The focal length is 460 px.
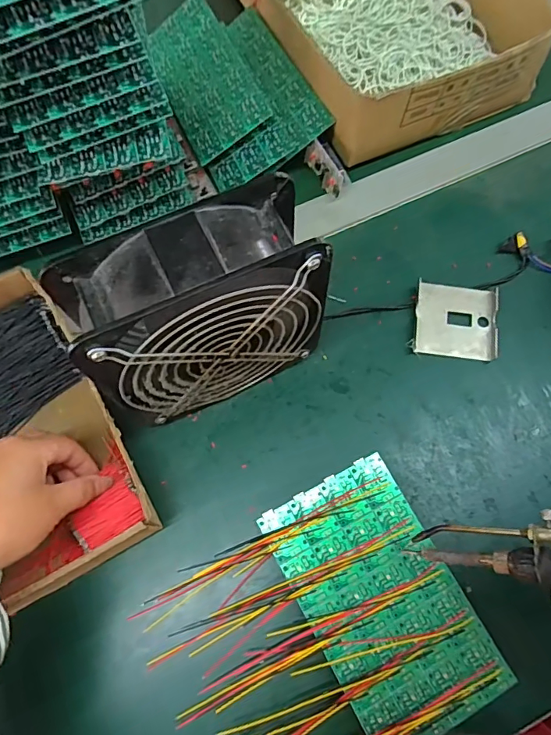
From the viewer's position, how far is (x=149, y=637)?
310mm

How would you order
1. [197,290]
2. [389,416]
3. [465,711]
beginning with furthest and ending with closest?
[389,416] → [465,711] → [197,290]

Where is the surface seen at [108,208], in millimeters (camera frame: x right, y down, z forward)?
(-149, -138, 431)

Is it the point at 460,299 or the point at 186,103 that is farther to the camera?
the point at 186,103

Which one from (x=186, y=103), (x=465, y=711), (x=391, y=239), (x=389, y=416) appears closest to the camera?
(x=465, y=711)

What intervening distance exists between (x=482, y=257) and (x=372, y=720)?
0.381 m

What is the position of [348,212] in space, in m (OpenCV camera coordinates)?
(0.068, -0.140, 0.437)

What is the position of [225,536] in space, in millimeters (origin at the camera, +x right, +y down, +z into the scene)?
(-37, 128, 334)

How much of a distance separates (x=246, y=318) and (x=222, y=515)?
0.511 ft

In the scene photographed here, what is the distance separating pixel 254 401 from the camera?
372 mm

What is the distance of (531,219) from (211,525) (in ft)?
1.339

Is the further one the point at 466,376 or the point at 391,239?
the point at 391,239

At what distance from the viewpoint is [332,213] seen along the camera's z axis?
0.437 metres

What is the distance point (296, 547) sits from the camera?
0.315 m

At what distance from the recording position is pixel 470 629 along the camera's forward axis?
0.963ft

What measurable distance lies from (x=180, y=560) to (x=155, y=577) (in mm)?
21

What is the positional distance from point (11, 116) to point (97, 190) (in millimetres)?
89

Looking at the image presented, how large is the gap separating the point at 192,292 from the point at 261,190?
3.03 inches

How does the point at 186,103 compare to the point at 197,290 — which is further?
the point at 186,103

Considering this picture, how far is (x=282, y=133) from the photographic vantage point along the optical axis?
45.1 centimetres

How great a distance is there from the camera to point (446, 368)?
1.251 ft

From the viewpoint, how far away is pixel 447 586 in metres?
0.303

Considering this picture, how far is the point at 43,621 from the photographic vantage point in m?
0.300
